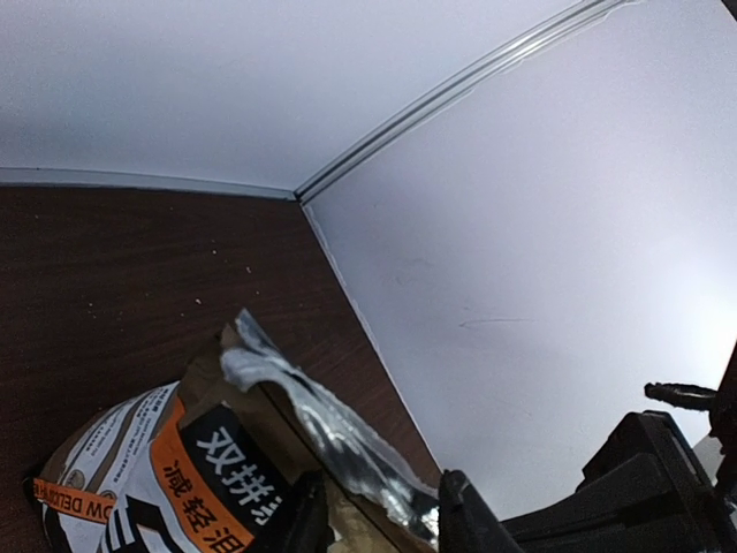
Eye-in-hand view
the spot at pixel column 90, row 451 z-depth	6.0 inches.
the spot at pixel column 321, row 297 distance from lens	25.7 inches.
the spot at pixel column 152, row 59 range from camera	11.5 inches.
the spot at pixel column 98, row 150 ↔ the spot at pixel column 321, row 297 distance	16.5 inches.
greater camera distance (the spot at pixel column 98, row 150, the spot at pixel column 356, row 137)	The spot at pixel column 356, row 137.
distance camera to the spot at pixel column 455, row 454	29.1 inches.
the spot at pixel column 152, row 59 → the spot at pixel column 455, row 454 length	32.0 inches.
